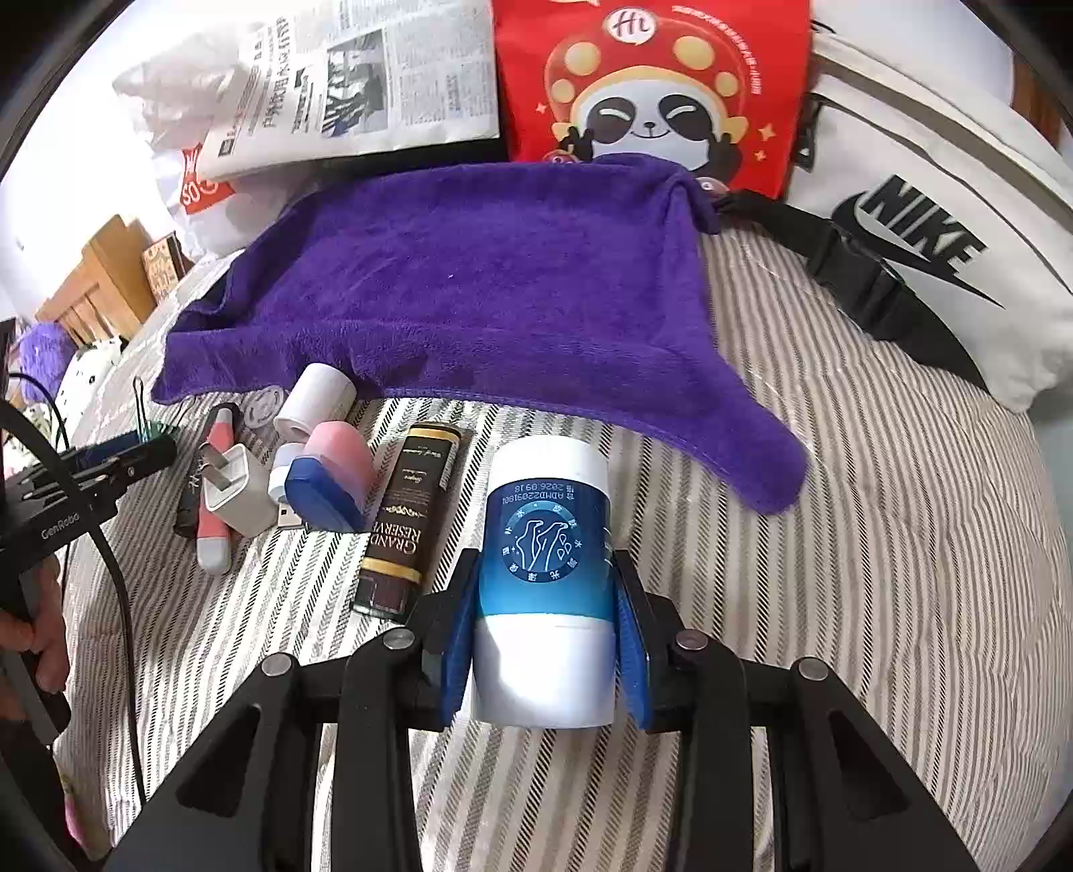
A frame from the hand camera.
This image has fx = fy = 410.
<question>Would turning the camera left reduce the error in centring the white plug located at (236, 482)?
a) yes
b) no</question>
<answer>a</answer>
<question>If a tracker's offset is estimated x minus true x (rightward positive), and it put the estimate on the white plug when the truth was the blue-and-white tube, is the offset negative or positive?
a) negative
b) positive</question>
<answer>a</answer>
